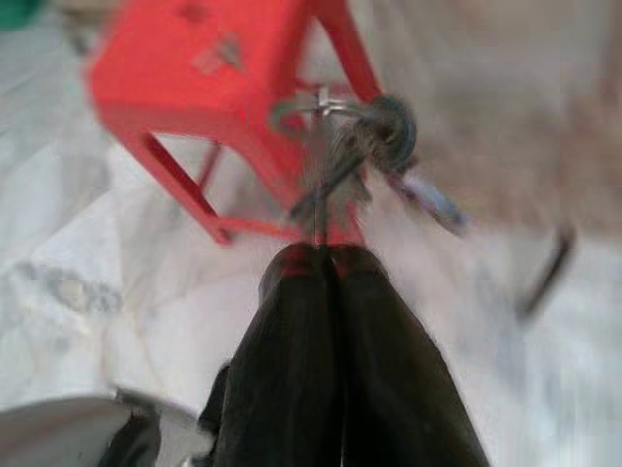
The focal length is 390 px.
Operator: From the camera, how far is point (176, 352) in inches? Roughly is fine. Tell me briefly.
Robot: Roughly 31 in from the viewpoint.
Operator: Is point (155, 114) more in the foreground than point (481, 268)? (Y/N)
Robot: Y.
Operator: Are the camera and point (230, 227) less than 52 in apart? (Y/N)
Robot: Y.
Operator: depth of point (572, 447)
I need it in inches. Roughly is fine. Answer in a sentence.
Robot: I'd say 22 in.
Operator: What depth does the camera see point (471, 355) at in inches? Roughly is fine. Tell me briefly.
Robot: 25 in, roughly.
